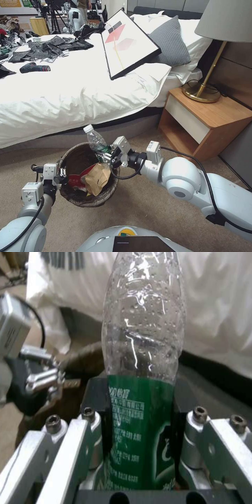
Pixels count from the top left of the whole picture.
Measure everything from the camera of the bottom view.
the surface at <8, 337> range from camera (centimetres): 21.3
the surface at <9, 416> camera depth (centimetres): 82.2
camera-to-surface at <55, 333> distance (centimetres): 106.1
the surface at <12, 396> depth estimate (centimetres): 23.5
